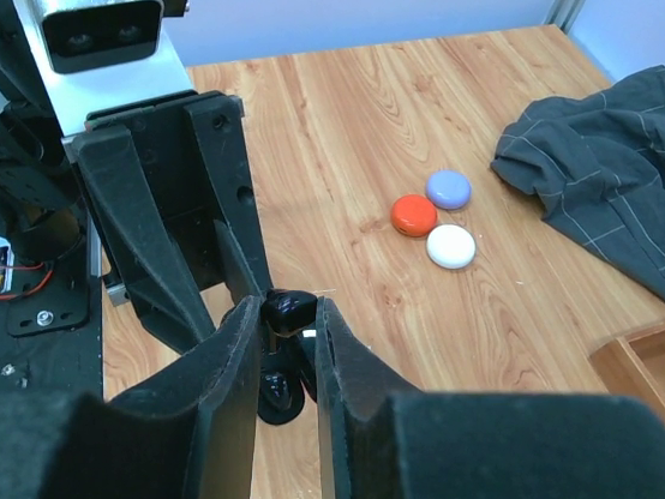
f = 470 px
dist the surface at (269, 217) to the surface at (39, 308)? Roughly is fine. Roughly 240 mm.
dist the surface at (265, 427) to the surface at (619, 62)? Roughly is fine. Roughly 714 mm.
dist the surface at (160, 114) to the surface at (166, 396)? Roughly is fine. Roughly 150 mm.
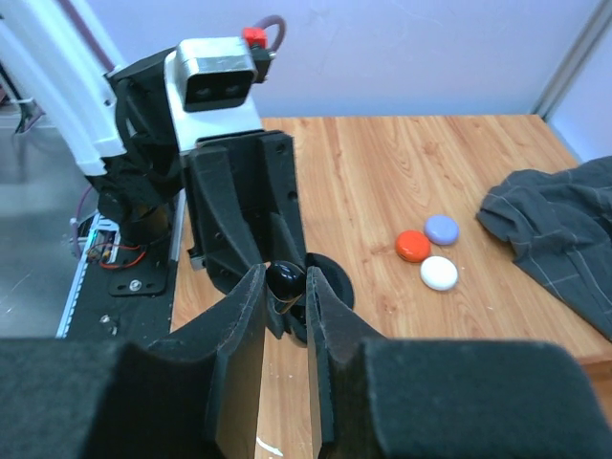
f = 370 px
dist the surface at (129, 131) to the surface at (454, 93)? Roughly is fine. Roughly 666 mm.
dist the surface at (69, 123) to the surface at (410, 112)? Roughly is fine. Roughly 641 mm.
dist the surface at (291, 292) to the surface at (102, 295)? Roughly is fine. Roughly 412 mm.
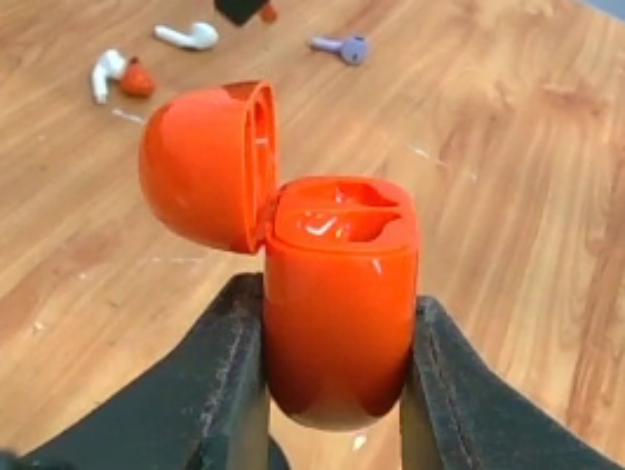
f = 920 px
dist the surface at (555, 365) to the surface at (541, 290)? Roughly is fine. Roughly 45 mm.
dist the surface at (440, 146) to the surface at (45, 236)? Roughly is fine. Roughly 219 mm.
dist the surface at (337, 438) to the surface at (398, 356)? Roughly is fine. Roughly 219 mm.
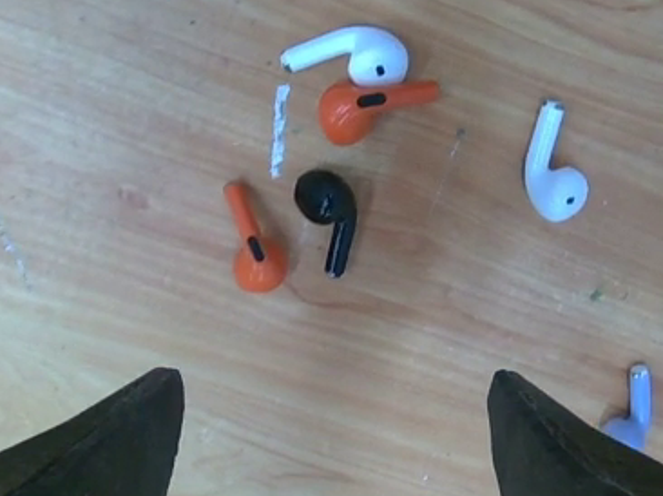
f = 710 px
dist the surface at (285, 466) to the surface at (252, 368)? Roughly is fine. Roughly 40 mm.
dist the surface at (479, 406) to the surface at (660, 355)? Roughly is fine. Roughly 61 mm.
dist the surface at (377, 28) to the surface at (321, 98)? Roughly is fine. Roughly 24 mm.
